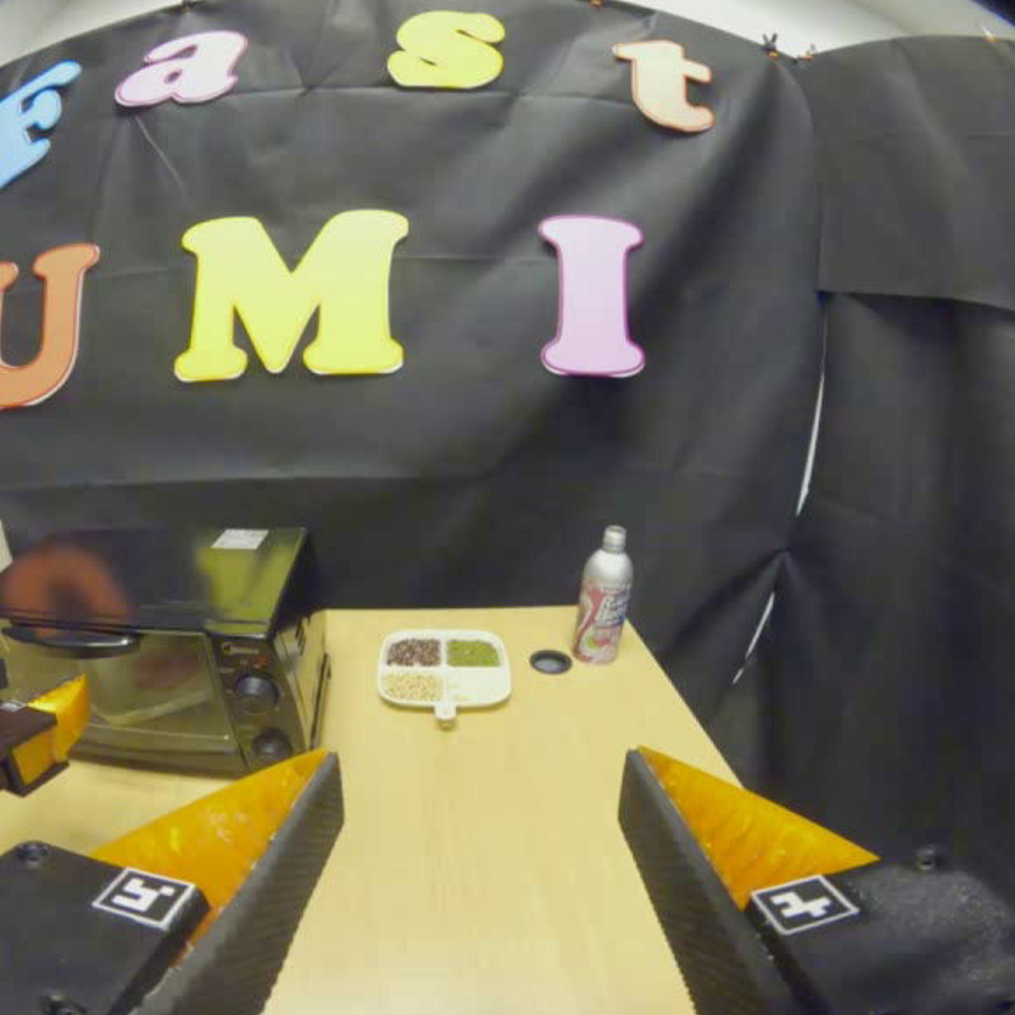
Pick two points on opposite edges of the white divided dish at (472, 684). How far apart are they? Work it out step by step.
True span ≈ 15.4 cm
Edge pixels: (377, 676), (509, 676)
Span in the image = 509 − 377 = 132 px
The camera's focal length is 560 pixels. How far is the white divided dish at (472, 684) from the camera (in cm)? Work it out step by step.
Depth = focal length × true span / span in the image = 560 × 15.4 / 132 = 65.3 cm
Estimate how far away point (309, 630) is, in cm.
54.2
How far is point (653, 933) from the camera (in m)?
0.306
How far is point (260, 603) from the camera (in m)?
0.426
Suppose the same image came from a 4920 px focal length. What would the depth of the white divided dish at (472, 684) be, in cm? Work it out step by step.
Depth = focal length × true span / span in the image = 4920 × 15.4 / 132 = 574.0 cm
